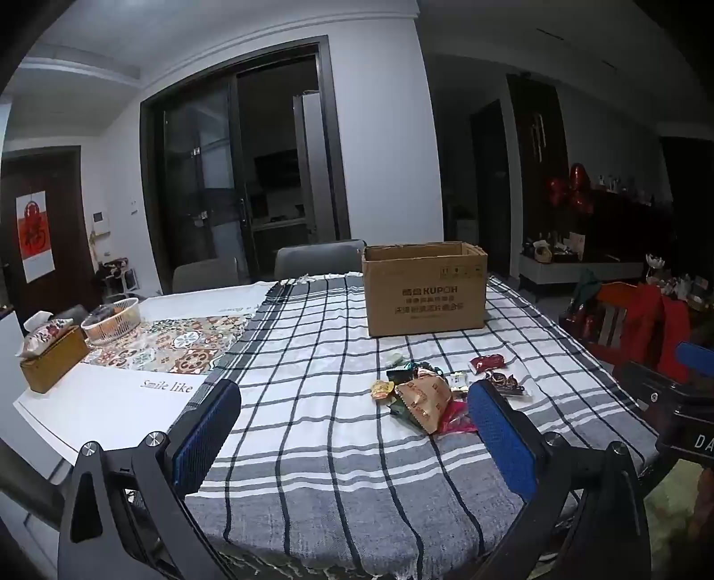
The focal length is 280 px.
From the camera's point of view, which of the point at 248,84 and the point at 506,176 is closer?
the point at 248,84

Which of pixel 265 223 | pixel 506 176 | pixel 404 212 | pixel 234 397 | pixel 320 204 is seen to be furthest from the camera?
pixel 265 223

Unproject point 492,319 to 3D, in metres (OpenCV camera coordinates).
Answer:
(0.300, 0.035, 0.537)

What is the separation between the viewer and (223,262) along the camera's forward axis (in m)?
1.04

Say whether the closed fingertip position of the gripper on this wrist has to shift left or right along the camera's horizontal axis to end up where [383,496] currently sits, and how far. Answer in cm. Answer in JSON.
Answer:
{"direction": "right", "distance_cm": 3.0}

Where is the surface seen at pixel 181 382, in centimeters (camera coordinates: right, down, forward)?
(-32.8, 15.0, 43.4)

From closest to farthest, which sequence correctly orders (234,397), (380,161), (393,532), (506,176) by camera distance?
(234,397), (393,532), (380,161), (506,176)

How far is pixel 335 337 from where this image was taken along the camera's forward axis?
0.55 metres

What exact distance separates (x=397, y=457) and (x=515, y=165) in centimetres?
295.2

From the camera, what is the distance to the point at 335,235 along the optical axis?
1.76m

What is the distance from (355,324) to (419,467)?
1.233ft

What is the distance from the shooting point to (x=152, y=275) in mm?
1800

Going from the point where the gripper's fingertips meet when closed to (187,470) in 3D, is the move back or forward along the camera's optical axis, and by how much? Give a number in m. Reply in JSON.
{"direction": "back", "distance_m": 0.073}

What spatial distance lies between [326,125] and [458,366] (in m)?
1.61

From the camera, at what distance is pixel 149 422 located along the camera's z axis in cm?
32.3

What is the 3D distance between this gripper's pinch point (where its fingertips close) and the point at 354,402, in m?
0.26

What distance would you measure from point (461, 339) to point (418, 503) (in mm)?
332

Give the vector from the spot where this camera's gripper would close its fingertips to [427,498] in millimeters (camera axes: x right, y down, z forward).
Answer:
(73, 158, 83)

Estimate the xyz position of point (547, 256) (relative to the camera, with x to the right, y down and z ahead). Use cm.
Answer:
(173.8, -41.8, 198.4)

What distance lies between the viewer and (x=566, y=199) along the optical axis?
1995 millimetres

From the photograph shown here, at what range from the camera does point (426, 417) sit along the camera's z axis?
28.1cm

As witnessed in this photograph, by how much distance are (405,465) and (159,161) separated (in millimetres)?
2432

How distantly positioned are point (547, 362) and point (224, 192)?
201.0 cm

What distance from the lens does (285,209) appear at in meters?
3.31

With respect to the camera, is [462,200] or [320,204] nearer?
[320,204]

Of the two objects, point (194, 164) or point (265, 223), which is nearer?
point (194, 164)

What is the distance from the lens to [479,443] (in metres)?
0.27
